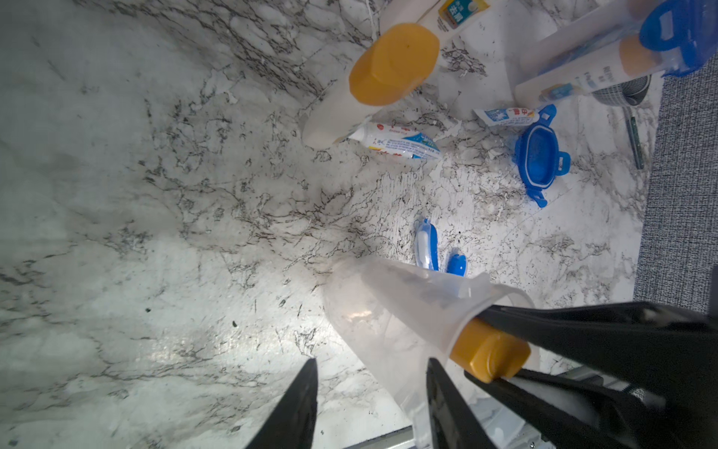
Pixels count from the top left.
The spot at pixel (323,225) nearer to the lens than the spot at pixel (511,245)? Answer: yes
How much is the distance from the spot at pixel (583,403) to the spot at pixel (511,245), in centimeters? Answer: approx. 24.6 cm
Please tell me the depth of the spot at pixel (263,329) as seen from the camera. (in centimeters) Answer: approx. 19.5 cm
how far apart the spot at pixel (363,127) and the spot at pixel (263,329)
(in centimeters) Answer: approx. 17.3 cm
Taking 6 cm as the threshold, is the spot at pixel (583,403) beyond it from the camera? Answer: yes
